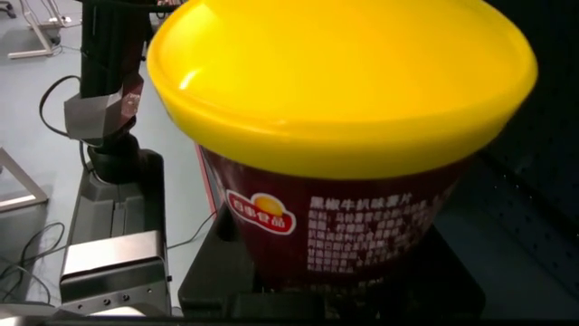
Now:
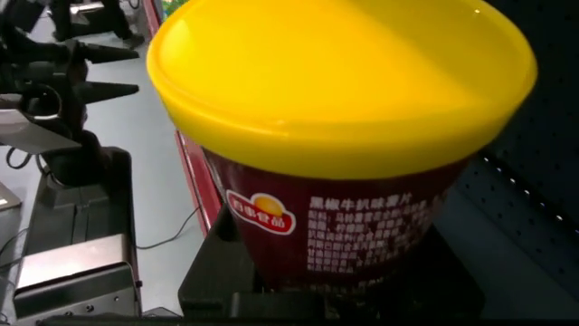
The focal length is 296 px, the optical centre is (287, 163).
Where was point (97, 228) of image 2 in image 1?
[133, 224]
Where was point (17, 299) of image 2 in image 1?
[63, 284]
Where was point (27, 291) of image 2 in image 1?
[71, 277]
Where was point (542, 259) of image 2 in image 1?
[559, 273]
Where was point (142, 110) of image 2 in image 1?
[164, 116]
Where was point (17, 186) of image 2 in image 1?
[45, 184]
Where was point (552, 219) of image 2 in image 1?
[569, 235]
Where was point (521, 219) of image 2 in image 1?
[538, 234]
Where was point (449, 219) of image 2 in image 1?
[467, 231]
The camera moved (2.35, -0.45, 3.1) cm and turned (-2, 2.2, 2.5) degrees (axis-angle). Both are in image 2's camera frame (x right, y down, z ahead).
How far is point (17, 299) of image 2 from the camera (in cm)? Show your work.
Match in image 1: (63, 284)
Lens distortion: small
Without the rotation = (63, 284) rotated by (2, -2.2, -2.5) degrees = (53, 286)
Parallax in x = 53 − 17 = 36 px
Pixels from centre = 53 − 287 = -234 px
Depth = (focal length × move right − pixels from centre × move ahead) / parallax = (296 × 2.35 − (-234) × 3.1) / 36 = (695.6 − (-725.4)) / 36 = 1421 / 36 = 39.5 cm
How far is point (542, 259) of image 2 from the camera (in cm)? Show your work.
Match in image 1: (559, 273)
Lens distortion: small
Without the rotation = (559, 273) rotated by (2, -2.2, -2.5) degrees = (540, 247)
Parallax in y = 247 − 259 = -12 px
Pixels from centre = 247 − 163 = 84 px
Depth = (focal length × move down − pixels from centre × move ahead) / parallax = (296 × (-0.45) − 84 × 3.1) / (-12) = (-133.2 − 260.4) / (-12) = -393.6 / (-12) = 32.8 cm
